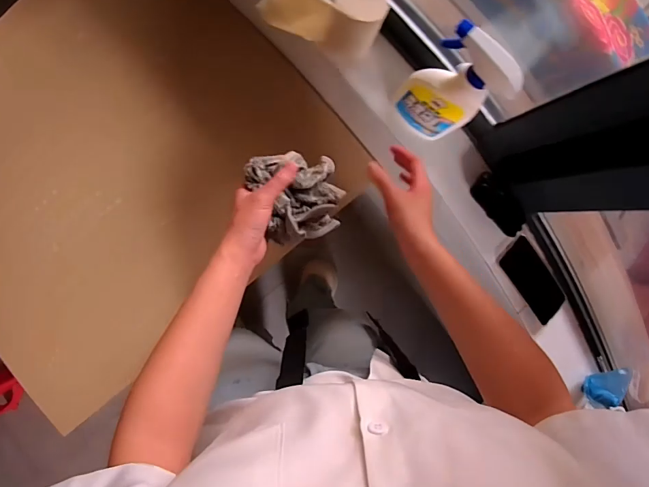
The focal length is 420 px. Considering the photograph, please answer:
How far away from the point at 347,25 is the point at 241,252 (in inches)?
13.97

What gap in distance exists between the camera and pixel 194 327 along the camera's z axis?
36.3 cm

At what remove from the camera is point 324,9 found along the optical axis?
516mm

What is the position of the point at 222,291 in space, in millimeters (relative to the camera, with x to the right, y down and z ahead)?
(-100, 47, 402)

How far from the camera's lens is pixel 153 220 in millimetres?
751

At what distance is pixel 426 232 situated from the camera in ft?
1.478

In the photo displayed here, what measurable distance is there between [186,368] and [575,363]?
27.55 inches

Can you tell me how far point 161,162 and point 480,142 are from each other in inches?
22.44

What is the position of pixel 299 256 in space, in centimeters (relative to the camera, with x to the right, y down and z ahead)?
(-8.2, 4.2, 136.2)

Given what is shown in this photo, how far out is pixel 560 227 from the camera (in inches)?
25.88

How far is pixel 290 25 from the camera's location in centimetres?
56.3

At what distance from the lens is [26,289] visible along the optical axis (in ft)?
2.369

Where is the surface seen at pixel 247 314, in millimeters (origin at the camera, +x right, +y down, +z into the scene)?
(-233, 218, 1252)

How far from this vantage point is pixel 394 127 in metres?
0.637

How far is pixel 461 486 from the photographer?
18.9 cm

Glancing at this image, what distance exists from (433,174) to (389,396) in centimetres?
45.2

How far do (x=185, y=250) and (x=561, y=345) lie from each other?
73.4 cm
